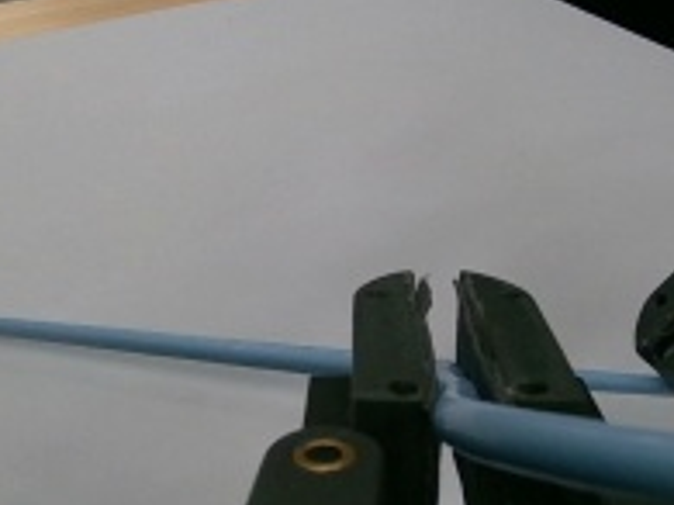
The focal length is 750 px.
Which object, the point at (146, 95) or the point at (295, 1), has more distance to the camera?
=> The point at (295, 1).
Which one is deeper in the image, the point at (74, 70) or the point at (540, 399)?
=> The point at (74, 70).
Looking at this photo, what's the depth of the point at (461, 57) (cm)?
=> ~44.7 centimetres.
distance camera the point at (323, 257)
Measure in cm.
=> ~28.5 centimetres.
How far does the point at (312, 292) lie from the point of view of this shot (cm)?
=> ~26.9 centimetres.
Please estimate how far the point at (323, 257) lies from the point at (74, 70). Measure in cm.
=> ~18.0 centimetres.
